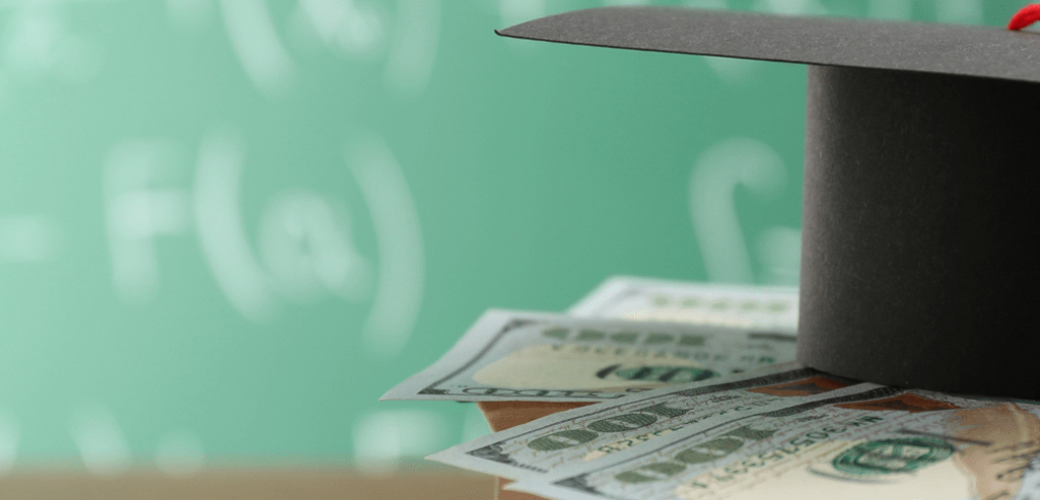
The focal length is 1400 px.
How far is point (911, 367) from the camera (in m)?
0.203
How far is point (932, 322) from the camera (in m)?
0.199
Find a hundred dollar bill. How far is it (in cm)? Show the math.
Location: (637, 422)
Opposite edges: (434, 459), (851, 381)
Size in pixels = sqrt((851 - 434)^2 + (459 - 381)^2) = 424 px
Physical size ≈ 5.8 cm
Depth = focal length * physical size / size in pixels = 1400 * 5.8 / 424 = 19.2 cm
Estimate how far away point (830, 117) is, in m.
0.207
